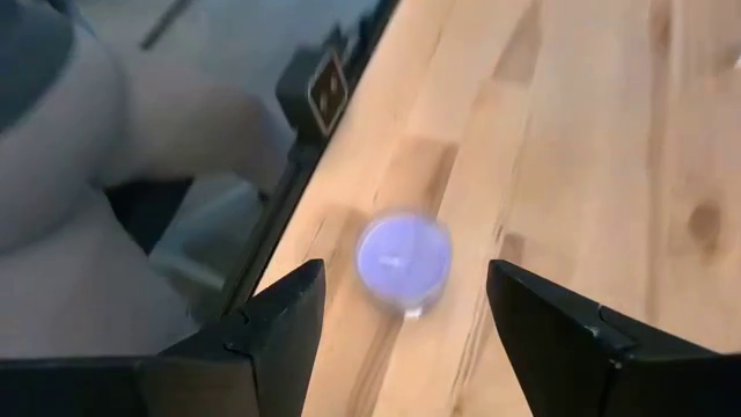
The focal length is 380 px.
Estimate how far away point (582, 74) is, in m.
0.288
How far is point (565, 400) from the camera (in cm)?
7.1
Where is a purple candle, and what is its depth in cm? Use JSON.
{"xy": [402, 257], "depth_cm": 20.2}
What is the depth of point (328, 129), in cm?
27.6
